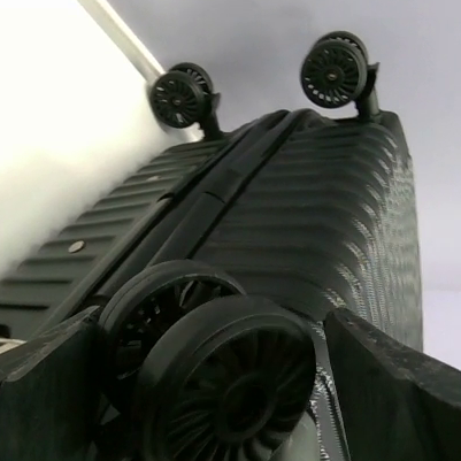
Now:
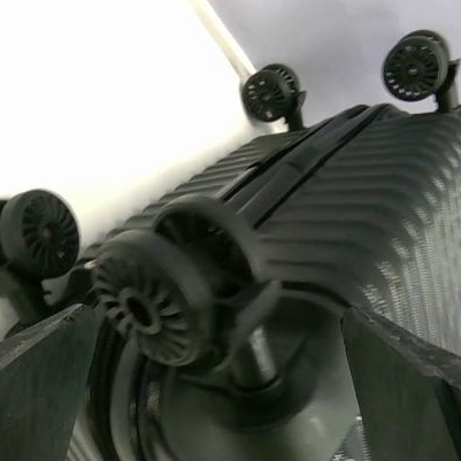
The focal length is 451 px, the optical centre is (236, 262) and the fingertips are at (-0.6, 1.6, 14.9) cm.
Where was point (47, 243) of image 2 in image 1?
out of view
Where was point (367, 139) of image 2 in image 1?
[291, 153]
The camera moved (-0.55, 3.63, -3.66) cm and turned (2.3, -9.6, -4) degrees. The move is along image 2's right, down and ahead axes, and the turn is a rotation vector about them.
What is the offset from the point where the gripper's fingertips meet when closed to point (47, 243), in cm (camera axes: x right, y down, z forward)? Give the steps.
Match in image 1: out of view, so can't triangulate
Estimated depth ≈ 25.7 cm
Right of the camera = (x - centre x) · depth / focal length = (47 - 236) · 25.7 / 451 = -10.8 cm
Down from the camera = (y - centre y) · depth / focal length = (243 - 262) · 25.7 / 451 = -1.1 cm
From the fingertips = (right, down, depth) - fingertips = (-10.8, -1.1, 25.7) - (-0.6, 1.6, 14.9) = (-10.2, -2.7, 10.8) cm
If I closed now, would that point be between the fingertips? no
